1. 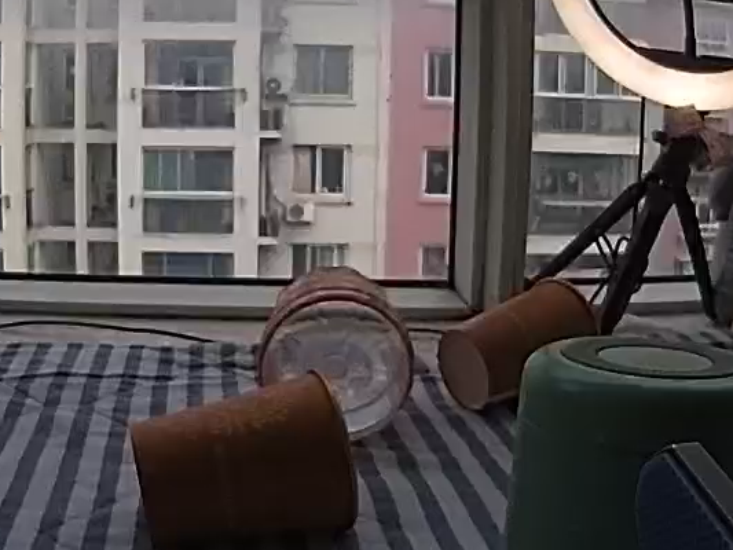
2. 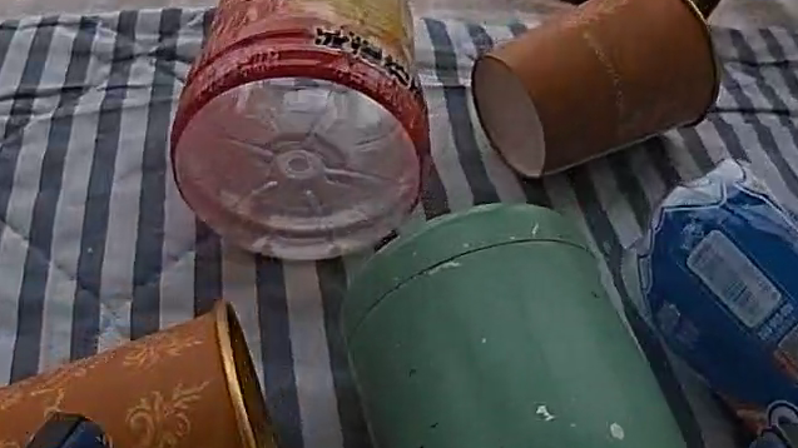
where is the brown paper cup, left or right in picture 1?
left
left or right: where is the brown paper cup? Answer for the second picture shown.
right
